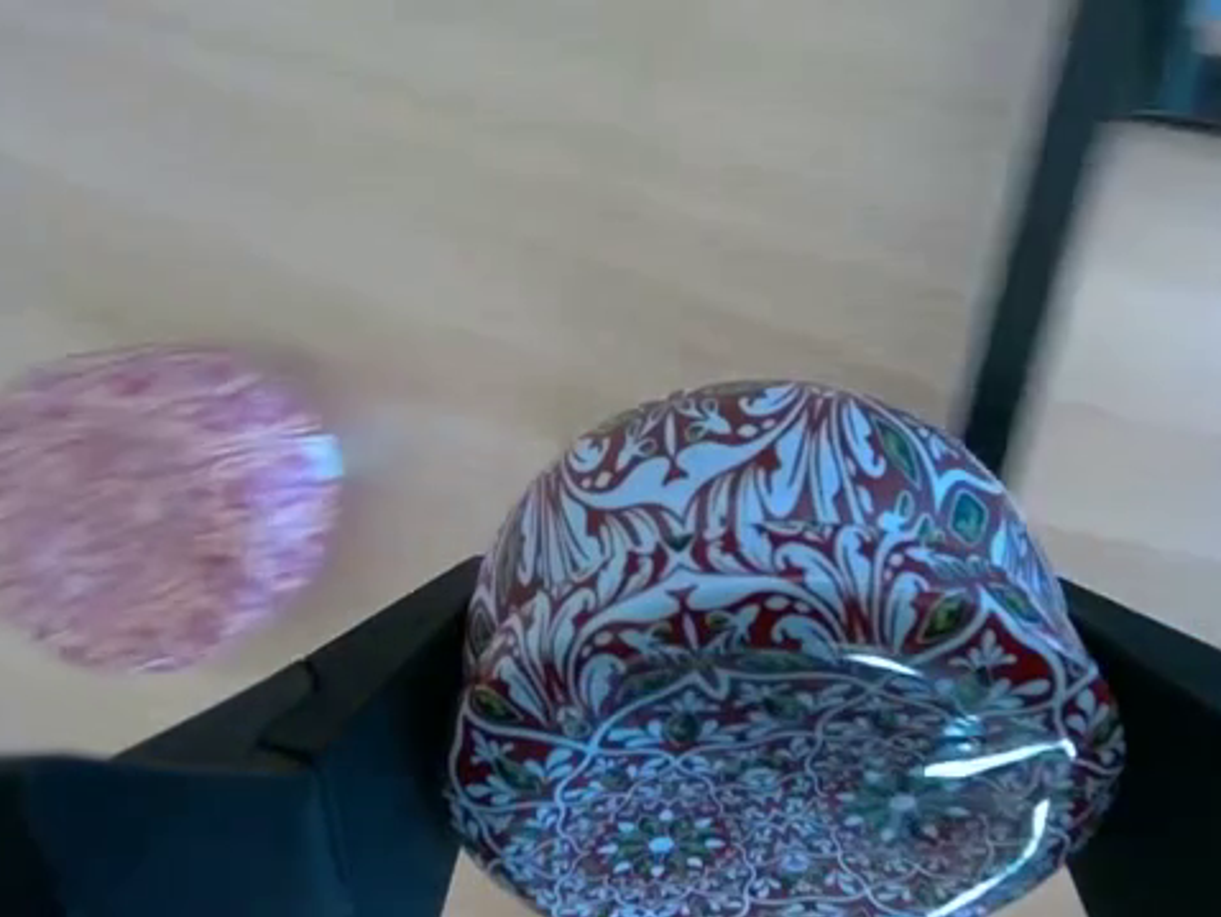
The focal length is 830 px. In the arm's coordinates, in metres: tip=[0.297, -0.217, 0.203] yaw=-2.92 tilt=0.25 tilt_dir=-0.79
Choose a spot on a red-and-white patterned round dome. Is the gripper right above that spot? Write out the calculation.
Red-and-white patterned round dome: at (770, 639)
Where the gripper would land: (755, 594)
Error right in the picture: about 0.002 m
Error up in the picture: about 0.010 m, ignoring height (the point only appears below the landing spot because of the viewpoint)
Picture right, in the arm's axes = (cos(yaw), sin(yaw)) = (cos(-2.92), sin(-2.92)) = (-0.976, -0.220)
Picture up, in the arm's axes = (-sin(yaw), cos(yaw)) = (0.220, -0.976)
Move = error right * picture right + error up * picture up = 0.002 * (-0.976, -0.220) + 0.010 * (0.220, -0.976) = (0.000, -0.010) m
Goal = tip + move = (0.297, -0.217) + (0.000, -0.010) = (0.297, -0.227) m
Length of the move = sqrt(0.000^2 + (-0.010)^2) = 0.010 m
Lined up (within 0.02 m)? 0.010 < 0.02, so yes
